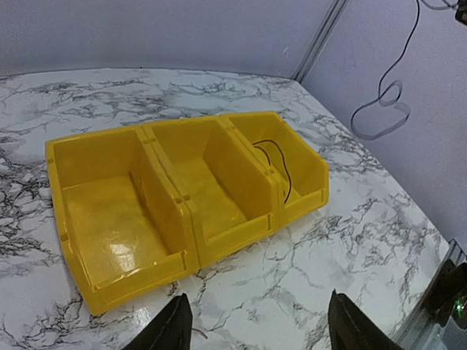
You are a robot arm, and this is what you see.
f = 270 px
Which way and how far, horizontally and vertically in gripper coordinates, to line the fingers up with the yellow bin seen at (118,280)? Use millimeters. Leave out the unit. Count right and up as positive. (-124, -85)
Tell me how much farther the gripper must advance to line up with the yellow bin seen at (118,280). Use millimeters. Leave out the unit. 79
